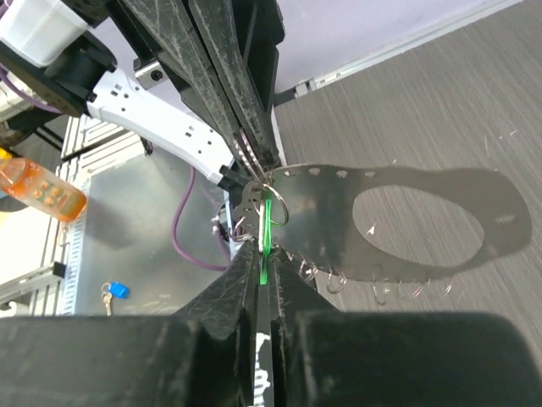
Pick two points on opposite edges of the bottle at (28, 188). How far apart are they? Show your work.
Actual size ≈ 7.6 cm
Edge pixels: (22, 201), (41, 166)
Size in the image = √((41 − 22)² + (201 − 166)²) = 40 px
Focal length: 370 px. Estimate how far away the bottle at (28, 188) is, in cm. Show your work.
Distance = focal length × actual size / size in the image = 370 × 7.6 / 40 = 70.3 cm
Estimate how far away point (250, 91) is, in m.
0.13
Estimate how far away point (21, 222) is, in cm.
149.8
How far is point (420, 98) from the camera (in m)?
0.61
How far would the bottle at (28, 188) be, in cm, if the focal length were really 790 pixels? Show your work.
Distance = focal length × actual size / size in the image = 790 × 7.6 / 40 = 150.1 cm
